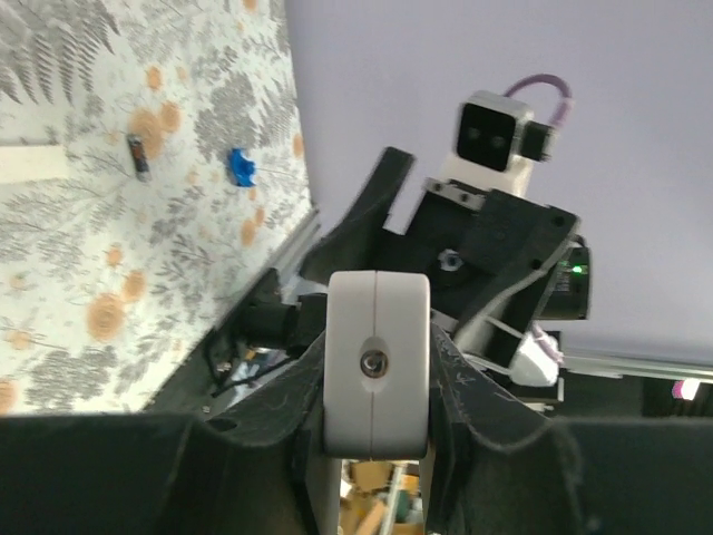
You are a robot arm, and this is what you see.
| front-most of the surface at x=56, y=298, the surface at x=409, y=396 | The surface at x=409, y=396 |
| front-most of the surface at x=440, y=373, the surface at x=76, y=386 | The surface at x=440, y=373 |
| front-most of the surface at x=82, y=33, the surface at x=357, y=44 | The surface at x=82, y=33 |
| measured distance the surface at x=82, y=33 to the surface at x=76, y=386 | 11.0 inches |
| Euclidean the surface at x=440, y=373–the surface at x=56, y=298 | 14.7 inches |
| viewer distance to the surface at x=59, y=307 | 15.2 inches |
